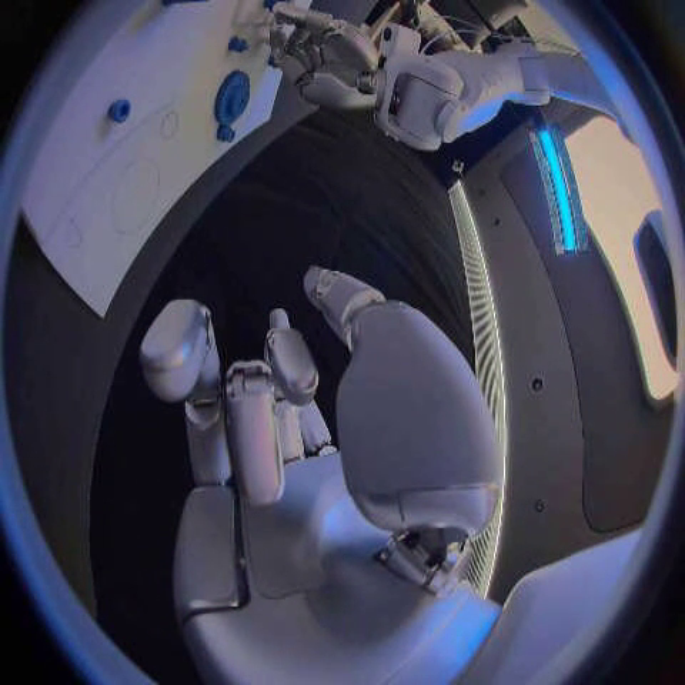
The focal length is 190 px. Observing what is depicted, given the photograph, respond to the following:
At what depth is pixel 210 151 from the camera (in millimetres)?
180

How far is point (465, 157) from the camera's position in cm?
192.8

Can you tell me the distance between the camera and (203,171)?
0.621 feet
